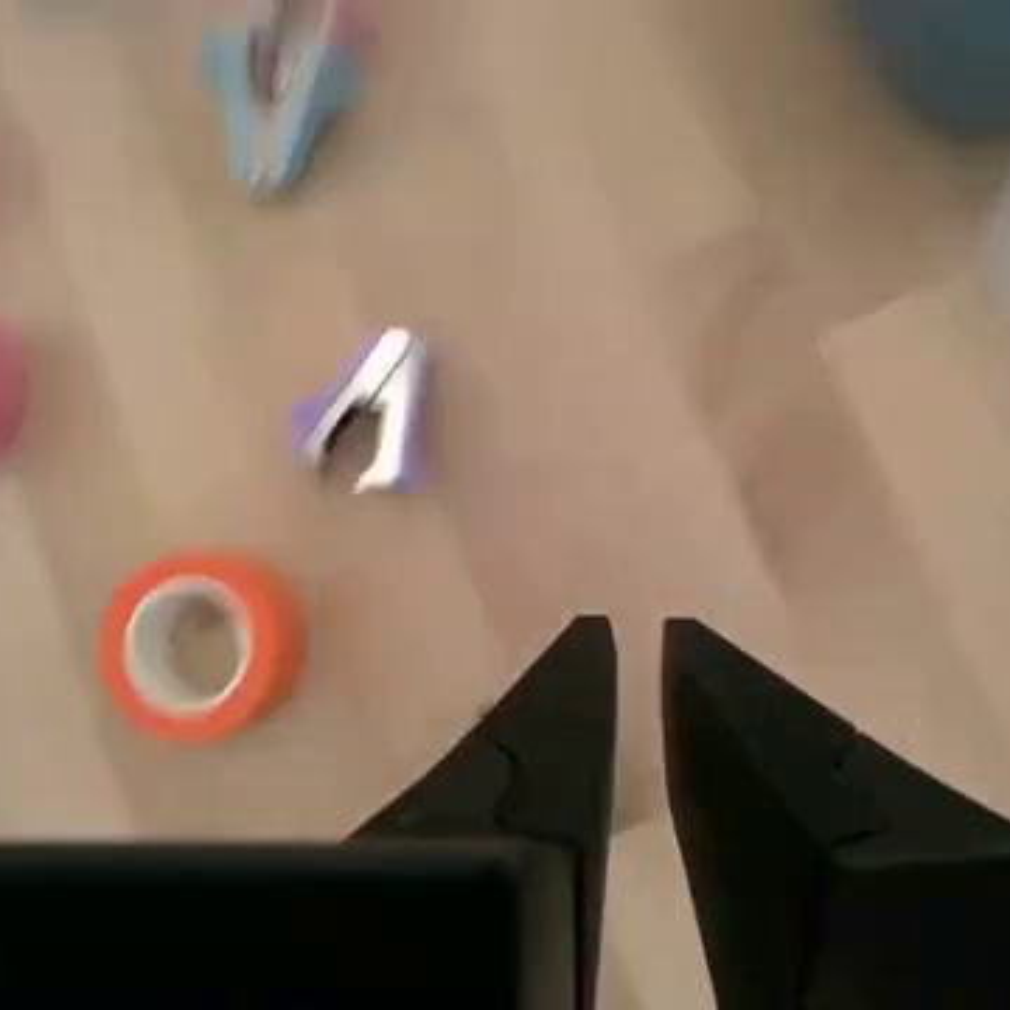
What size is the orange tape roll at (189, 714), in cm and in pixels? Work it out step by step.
Real size: about 6.5 cm
Edges: (99, 648), (301, 648)
Size in pixels = 301 - 99 = 202 px
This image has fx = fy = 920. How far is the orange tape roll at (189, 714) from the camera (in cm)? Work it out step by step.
Depth = focal length * real size / size in pixels = 920 * 6.5 / 202 = 29.6 cm
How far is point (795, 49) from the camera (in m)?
0.315
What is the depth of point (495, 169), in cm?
32.2
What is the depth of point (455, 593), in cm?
30.7
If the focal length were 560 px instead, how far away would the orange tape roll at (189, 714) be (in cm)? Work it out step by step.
Depth = focal length * real size / size in pixels = 560 * 6.5 / 202 = 18.0 cm
